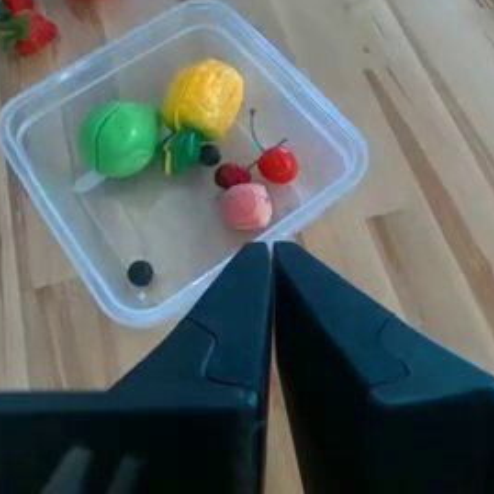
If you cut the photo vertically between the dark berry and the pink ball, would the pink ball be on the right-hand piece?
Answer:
yes
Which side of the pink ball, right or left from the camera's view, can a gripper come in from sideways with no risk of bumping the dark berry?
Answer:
right
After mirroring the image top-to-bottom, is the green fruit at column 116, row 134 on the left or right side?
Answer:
left
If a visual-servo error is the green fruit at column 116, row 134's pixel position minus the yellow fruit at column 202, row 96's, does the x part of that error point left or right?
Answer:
left
